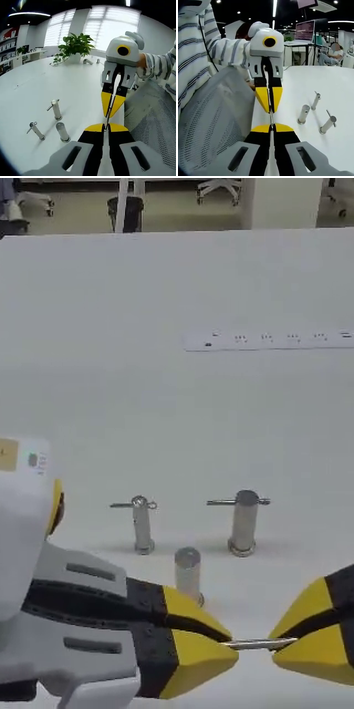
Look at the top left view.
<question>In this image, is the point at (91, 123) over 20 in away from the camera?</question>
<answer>no</answer>
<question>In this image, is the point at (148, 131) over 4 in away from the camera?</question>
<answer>yes</answer>
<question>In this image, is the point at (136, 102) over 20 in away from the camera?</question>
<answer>no</answer>
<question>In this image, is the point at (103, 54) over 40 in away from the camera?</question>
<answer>yes</answer>
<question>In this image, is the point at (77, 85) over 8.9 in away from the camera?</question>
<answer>yes</answer>
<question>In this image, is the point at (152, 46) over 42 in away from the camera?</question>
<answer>yes</answer>
